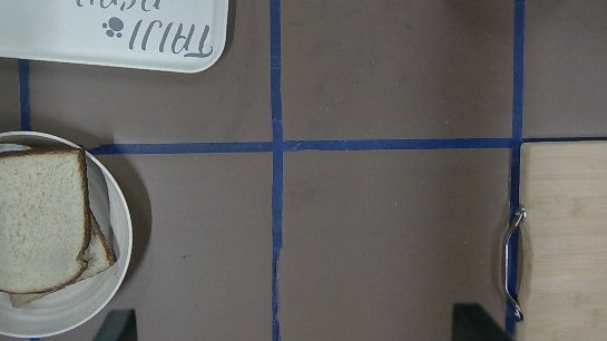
Prompt: sideways offset the bread @ (26, 203) vs gripper
(A) 21.8 centimetres right
(B) 21.8 centimetres left
Response: B

Prompt: How far should I advance the hand so its fingertips are level with the bread @ (26, 203)?
(A) 60.1 centimetres
(B) 30.5 centimetres
Response: B

